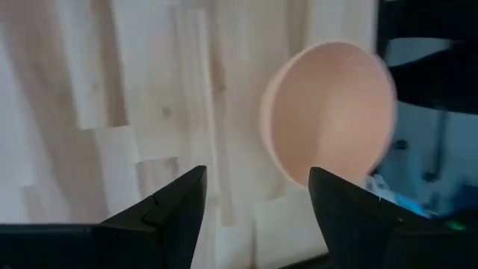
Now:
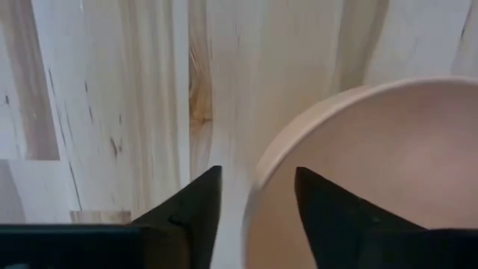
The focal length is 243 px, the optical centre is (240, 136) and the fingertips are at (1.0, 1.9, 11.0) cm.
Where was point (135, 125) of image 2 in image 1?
[179, 97]
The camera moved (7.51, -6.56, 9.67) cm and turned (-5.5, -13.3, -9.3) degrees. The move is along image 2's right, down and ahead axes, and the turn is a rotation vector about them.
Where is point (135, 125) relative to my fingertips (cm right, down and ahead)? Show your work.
Match in image 1: (179, 97)
Lens distortion: small
Without the rotation = (179, 97) rotated by (5.5, 13.3, 9.3) degrees = (245, 69)
Disparity in x = 245 − 135 = 110 px
Pixels from centre = 245 − 240 = 5 px
Depth = (focal length × move right − pixels from centre × move ahead) ÷ disparity = (243 × 7.51 − 5 × 9.67) ÷ 110 = (1824.93 − 48.35) ÷ 110 = 1776.58 ÷ 110 = 16.2 cm
Right of the camera = (x − centre x) × depth ÷ focal length = (135 − 240) × 16.2 ÷ 243 = -7.0 cm
Down from the camera = (y − centre y) × depth ÷ focal length = (125 − 136) × 16.2 ÷ 243 = -0.7 cm
Offset = (right, down, depth) − fingertips = (-7.0, -0.7, 16.2) − (1.0, 1.9, 11.0) = (-8.0, -2.6, 5.2) cm
Between the fingers? no
